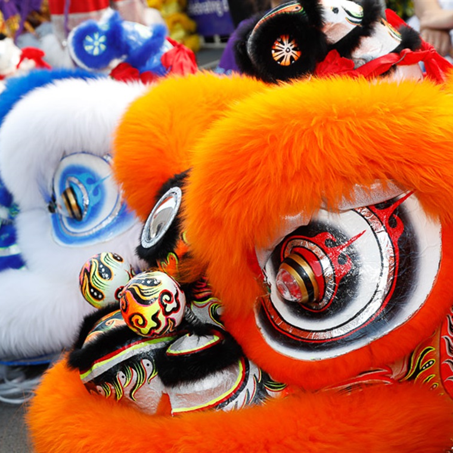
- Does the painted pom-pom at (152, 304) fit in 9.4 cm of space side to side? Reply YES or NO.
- YES.
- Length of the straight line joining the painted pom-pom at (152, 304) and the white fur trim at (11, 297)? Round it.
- 60 cm.
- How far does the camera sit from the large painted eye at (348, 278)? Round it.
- 91 cm.
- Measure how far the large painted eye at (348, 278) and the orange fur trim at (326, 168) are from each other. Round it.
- 12 cm.
